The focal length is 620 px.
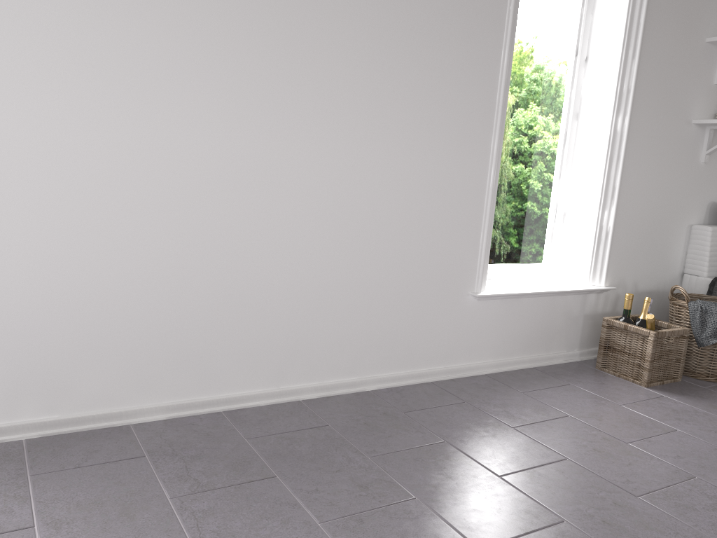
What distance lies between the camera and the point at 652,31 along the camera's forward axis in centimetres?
297

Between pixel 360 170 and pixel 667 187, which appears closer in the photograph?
pixel 360 170

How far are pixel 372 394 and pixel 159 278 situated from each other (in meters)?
0.94

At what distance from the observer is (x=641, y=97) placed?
9.90ft

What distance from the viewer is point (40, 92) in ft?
5.64

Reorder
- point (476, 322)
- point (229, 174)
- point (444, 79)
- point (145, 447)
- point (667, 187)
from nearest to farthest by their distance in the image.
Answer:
point (145, 447) → point (229, 174) → point (444, 79) → point (476, 322) → point (667, 187)

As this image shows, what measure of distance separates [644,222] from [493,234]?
2.73 feet

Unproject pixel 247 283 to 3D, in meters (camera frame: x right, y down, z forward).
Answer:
(-0.38, 0.05, 2.14)

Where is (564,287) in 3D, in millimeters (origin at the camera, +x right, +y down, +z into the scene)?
(995, 90, 2996)

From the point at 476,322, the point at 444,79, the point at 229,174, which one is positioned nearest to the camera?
the point at 229,174

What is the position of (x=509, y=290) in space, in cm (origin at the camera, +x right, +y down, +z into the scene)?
(68, 10, 281)

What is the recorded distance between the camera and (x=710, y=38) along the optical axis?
10.4 feet

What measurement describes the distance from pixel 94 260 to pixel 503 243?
195 centimetres

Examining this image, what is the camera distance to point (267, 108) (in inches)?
81.1

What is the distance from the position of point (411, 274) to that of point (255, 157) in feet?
2.64

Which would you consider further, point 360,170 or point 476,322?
point 476,322

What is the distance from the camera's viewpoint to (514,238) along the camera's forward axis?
3131 millimetres

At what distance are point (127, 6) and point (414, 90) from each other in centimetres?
104

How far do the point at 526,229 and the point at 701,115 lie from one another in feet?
3.75

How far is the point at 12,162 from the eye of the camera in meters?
1.71

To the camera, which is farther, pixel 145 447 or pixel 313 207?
pixel 313 207

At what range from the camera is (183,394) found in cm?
210

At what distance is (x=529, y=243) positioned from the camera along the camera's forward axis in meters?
3.19
